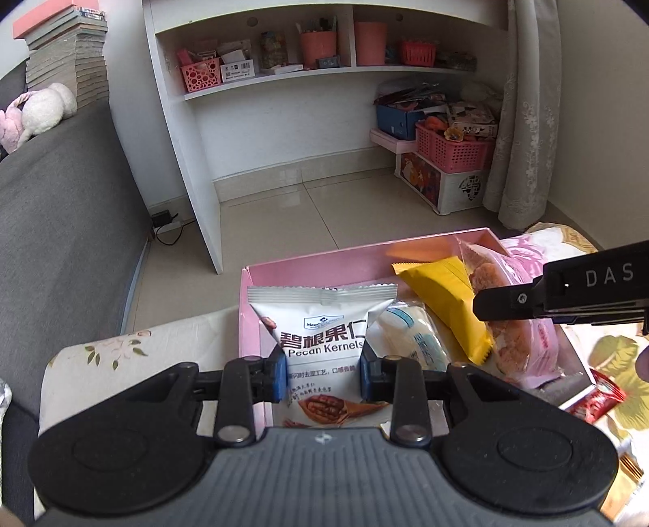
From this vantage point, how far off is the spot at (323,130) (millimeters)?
995 millimeters
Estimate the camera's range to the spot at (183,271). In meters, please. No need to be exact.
0.79 meters
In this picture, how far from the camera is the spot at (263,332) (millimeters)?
261 millimeters
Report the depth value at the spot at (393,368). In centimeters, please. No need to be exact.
10 centimeters
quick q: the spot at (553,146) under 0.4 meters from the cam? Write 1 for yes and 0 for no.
0
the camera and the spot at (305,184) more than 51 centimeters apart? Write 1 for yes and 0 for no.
1
